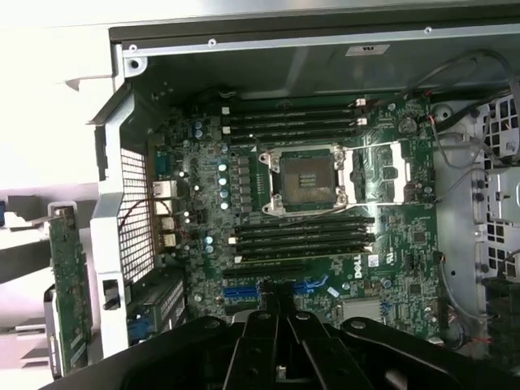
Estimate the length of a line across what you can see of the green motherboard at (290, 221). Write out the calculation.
True size ~ 29.9 cm
Edges: (162, 228), (435, 214)
Size in the image = sqrt((435 - 162)**2 + (228 - 214)**2) = 273 px
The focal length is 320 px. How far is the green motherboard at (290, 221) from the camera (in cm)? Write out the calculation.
Depth = focal length * true size / size in the image = 320 * 29.9 / 273 = 35.0 cm
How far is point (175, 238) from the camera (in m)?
0.344
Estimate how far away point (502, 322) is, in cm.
30.1
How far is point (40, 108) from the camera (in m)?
0.364
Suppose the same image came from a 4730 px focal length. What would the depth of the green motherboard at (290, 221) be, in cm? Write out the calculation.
Depth = focal length * true size / size in the image = 4730 * 29.9 / 273 = 518.0 cm
